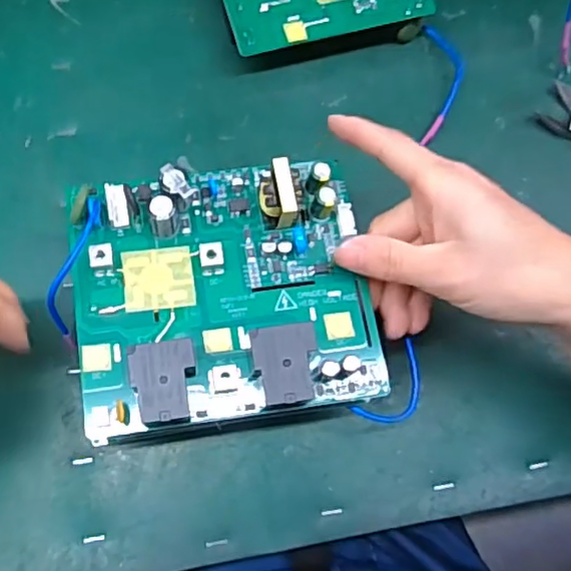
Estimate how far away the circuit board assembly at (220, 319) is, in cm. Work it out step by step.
Endpoints: (59, 329), (361, 279)
Physical size ≈ 13.3 cm
Apparent size = √((361 - 59)² + (329 - 279)²) = 306 px
Focal length ≈ 620 px
Distance = focal length · physical size / apparent size = 620 · 13.3 / 306 = 26.9 cm
